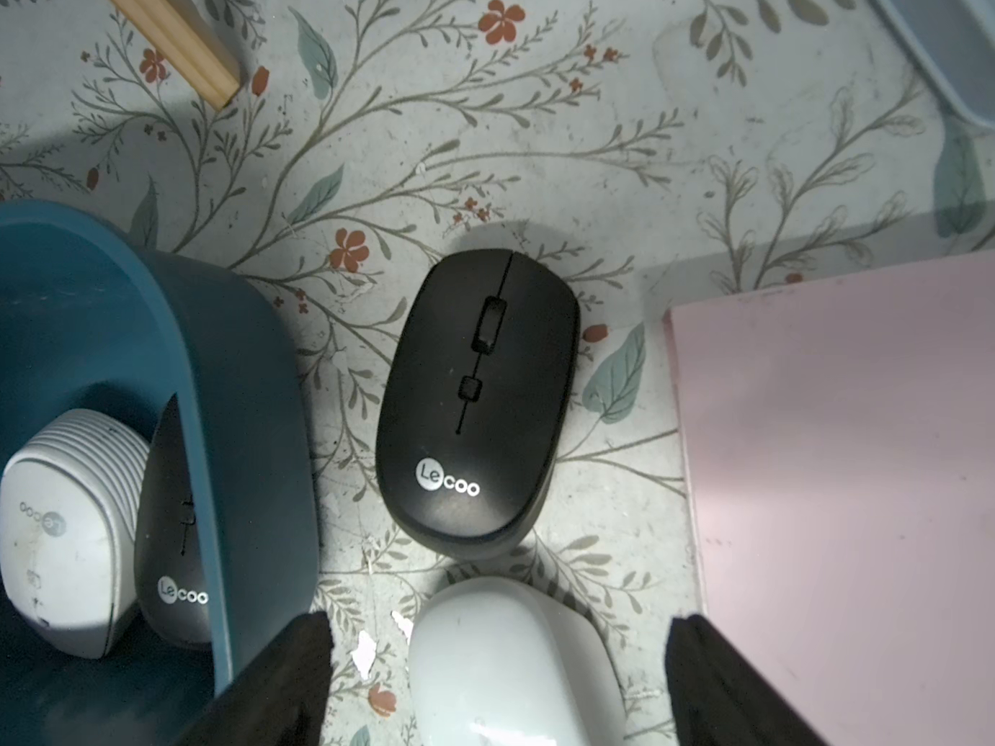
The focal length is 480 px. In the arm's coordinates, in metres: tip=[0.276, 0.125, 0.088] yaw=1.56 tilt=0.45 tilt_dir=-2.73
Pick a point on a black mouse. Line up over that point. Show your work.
Black mouse: pixel (478, 385)
Spot straight below the gripper: (552, 502)
Gap right in the image: about -0.019 m
Gap up in the image: about 0.042 m
Image right, in the arm's axes = (cos(yaw), sin(yaw)) = (cos(1.56), sin(1.56)) = (0.011, 1.000)
Image up, in the arm's axes = (-sin(yaw), cos(yaw)) = (-1.000, 0.011)
Move = gap right * image right + gap up * image up = -0.019 * (0.011, 1.000) + 0.042 * (-1.000, 0.011) = (-0.042, -0.019) m
Goal = tip + move = (0.276, 0.125) + (-0.042, -0.019) = (0.234, 0.106) m
Length of the move = sqrt((-0.042)^2 + (-0.019)^2) = 0.046 m
Lined up before moving (within 0.02 m)? 0.046 >= 0.02, so no
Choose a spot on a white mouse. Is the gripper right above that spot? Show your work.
White mouse: pixel (512, 680)
Spot straight below the gripper: (552, 502)
Gap right in the image: about -0.009 m
Gap up in the image: about -0.045 m
Image right, in the arm's axes = (cos(yaw), sin(yaw)) = (cos(1.56), sin(1.56)) = (0.011, 1.000)
Image up, in the arm's axes = (-sin(yaw), cos(yaw)) = (-1.000, 0.011)
Move = gap right * image right + gap up * image up = -0.009 * (0.011, 1.000) + (-0.045) * (-1.000, 0.011) = (0.045, -0.009) m
Goal = tip + move = (0.276, 0.125) + (0.045, -0.009) = (0.321, 0.116) m
Length of the move = sqrt(0.045^2 + (-0.009)^2) = 0.046 m
Lined up (within 0.02 m)? 0.046 >= 0.02, so no
